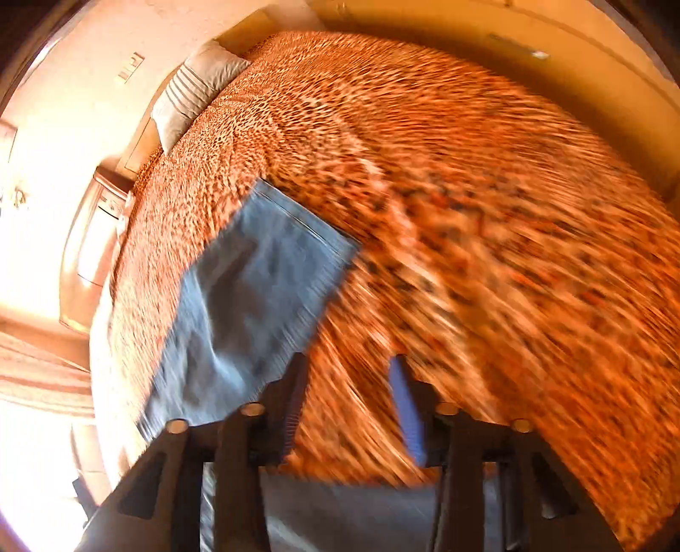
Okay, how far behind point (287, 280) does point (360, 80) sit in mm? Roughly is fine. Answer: approx. 52 mm
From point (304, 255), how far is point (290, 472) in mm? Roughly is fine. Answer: approx. 231 mm
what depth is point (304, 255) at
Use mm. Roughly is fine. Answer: approx. 269 mm
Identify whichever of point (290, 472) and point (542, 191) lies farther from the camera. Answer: point (290, 472)
